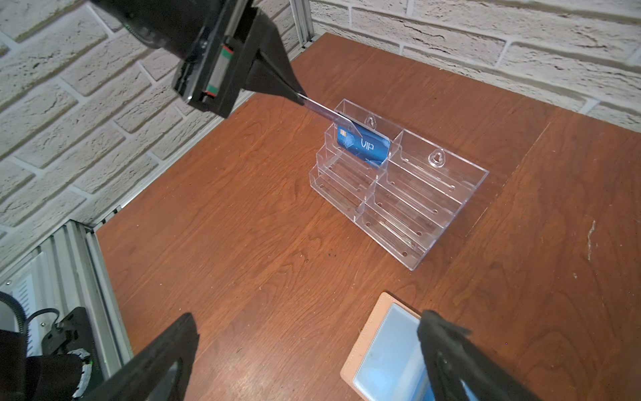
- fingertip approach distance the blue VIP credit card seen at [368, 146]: 24.5 cm
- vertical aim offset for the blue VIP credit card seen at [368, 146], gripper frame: Up: 0.7 cm
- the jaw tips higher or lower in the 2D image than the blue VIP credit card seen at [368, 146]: Lower
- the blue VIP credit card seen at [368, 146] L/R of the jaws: Right
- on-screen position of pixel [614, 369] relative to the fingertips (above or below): Below
